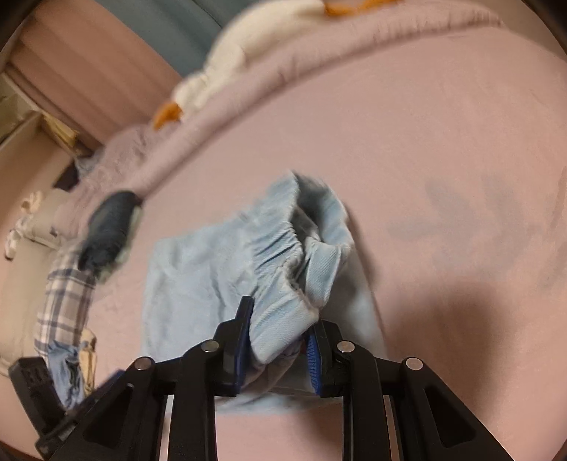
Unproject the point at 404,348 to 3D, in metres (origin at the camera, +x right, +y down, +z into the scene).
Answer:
(0.068, 0.064, 0.101)

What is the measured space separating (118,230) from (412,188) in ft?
1.97

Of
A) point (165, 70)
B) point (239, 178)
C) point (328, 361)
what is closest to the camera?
point (328, 361)

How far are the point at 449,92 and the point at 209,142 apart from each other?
490mm

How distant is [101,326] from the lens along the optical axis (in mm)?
380

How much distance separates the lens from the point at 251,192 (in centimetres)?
27.3

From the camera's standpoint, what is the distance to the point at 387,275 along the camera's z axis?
13.1 centimetres

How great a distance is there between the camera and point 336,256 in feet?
0.35

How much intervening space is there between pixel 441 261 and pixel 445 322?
38mm

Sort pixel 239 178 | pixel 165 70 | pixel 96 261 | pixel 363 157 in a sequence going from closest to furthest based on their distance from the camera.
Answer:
pixel 363 157
pixel 239 178
pixel 96 261
pixel 165 70

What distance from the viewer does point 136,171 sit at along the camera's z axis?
56.8 centimetres

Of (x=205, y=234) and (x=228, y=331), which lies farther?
(x=205, y=234)

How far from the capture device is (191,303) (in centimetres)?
17.0

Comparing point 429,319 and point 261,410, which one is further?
point 261,410

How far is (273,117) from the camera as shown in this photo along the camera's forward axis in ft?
1.19

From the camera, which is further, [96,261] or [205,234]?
[96,261]

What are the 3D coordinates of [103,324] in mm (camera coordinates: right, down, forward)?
(-430, 217, 380)

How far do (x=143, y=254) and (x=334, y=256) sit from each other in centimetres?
42.8

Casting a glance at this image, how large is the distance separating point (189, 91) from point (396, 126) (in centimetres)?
70.7

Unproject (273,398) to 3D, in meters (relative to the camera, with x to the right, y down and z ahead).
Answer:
(-0.006, 0.113, 0.123)

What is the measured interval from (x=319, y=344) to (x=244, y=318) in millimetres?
33

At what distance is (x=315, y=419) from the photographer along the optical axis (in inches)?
4.14

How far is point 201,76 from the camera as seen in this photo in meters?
0.64
